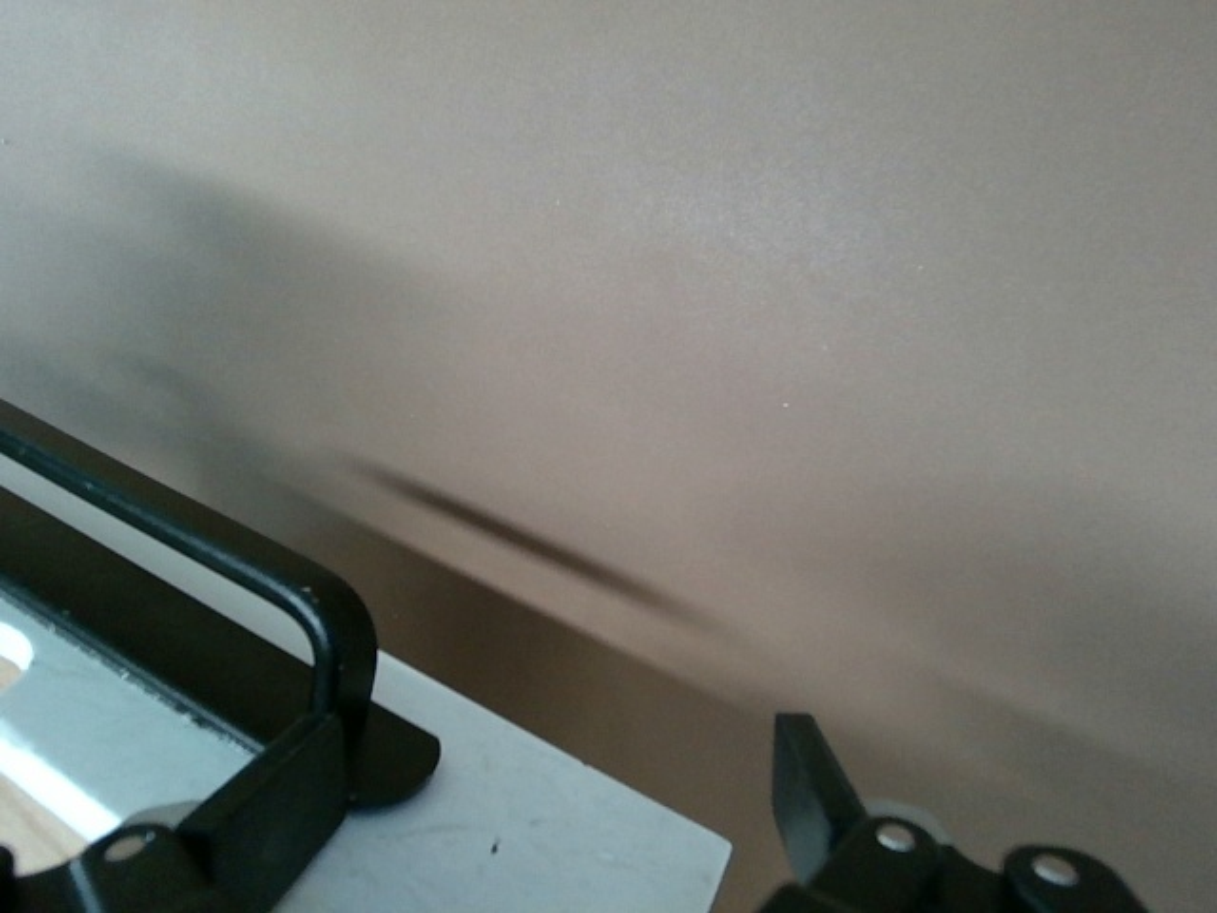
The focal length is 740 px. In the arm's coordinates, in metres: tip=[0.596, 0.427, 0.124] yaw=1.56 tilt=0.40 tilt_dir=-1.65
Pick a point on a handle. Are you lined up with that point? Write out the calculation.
Handle: pixel (193, 533)
Spot straight below the gripper: (709, 589)
Error right in the image: about -0.057 m
Error up in the image: about 0.048 m
Image right, in the arm's axes = (cos(yaw), sin(yaw)) = (cos(1.56), sin(1.56)) = (0.011, 1.000)
Image up, in the arm's axes = (-sin(yaw), cos(yaw)) = (-1.000, 0.011)
Move = error right * image right + error up * image up = -0.057 * (0.011, 1.000) + 0.048 * (-1.000, 0.011) = (-0.049, -0.056) m
Goal = tip + move = (0.596, 0.427) + (-0.049, -0.056) = (0.547, 0.371) m
Distance to move = sqrt((-0.049)^2 + (-0.056)^2) = 0.074 m
Lined up (within 0.02 m)? 0.074 >= 0.02, so no
